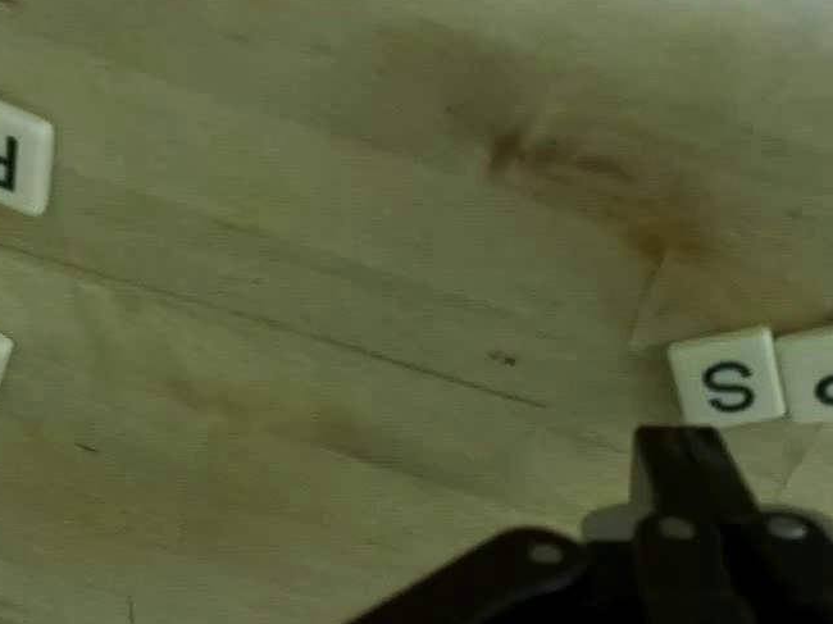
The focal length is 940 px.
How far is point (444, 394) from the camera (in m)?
0.191
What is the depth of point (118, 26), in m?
0.158
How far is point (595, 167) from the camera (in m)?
0.160
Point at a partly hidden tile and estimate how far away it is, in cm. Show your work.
Position in the image: (725, 369)
Edge pixels: (677, 389), (777, 371)
Span in pixels = √((777 − 677)² + (389 − 371)²) = 102 px
Physical span ≈ 1.9 cm
Distance = focal length × physical span / span in pixels = 940 × 1.9 / 102 = 17.5 cm
